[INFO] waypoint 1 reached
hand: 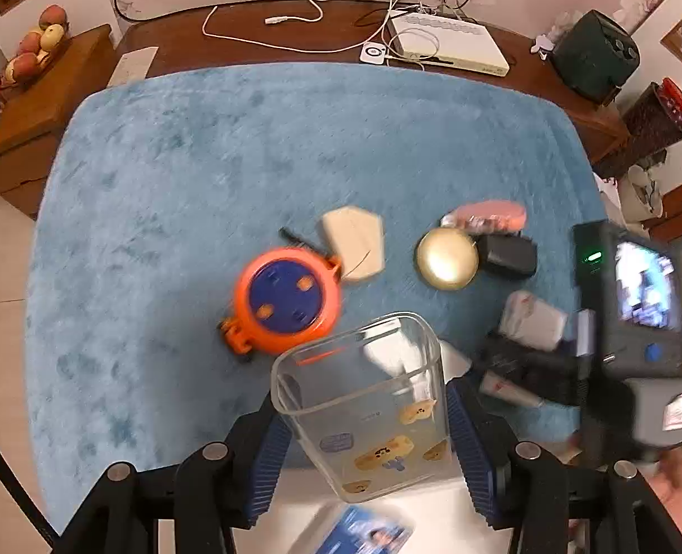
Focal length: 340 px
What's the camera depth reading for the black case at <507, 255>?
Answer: 27.1 cm
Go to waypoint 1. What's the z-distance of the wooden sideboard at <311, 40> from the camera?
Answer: 73.9 cm
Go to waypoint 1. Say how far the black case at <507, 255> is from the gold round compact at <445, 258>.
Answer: 5.8 cm
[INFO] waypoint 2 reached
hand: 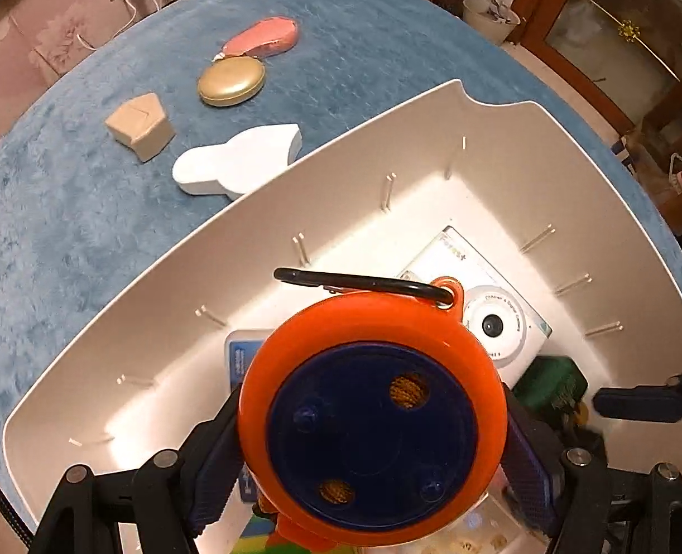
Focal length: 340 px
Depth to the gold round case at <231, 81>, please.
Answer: 22.1 cm
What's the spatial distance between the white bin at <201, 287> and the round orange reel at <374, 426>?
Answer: 9.7 cm
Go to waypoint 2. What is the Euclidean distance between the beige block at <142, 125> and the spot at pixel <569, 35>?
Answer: 181.7 cm
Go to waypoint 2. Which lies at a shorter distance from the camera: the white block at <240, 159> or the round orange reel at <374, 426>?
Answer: the round orange reel
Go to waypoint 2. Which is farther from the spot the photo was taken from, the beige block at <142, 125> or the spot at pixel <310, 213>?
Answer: the beige block at <142, 125>
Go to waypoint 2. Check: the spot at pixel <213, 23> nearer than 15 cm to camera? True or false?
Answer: false
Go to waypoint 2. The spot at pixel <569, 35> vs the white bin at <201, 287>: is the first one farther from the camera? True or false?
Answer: true
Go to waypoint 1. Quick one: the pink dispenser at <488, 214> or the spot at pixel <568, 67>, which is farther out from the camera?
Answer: the spot at pixel <568, 67>
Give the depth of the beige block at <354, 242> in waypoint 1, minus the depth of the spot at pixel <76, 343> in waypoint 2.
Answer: 15.9 cm
